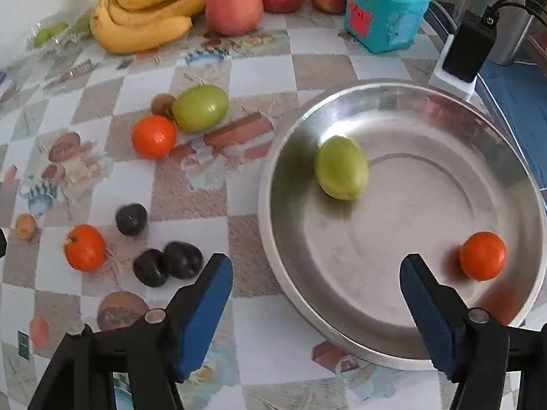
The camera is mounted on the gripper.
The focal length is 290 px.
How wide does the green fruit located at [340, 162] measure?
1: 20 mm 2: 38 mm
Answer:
2
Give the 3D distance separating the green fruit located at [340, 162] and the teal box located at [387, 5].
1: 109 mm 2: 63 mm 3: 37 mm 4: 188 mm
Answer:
4
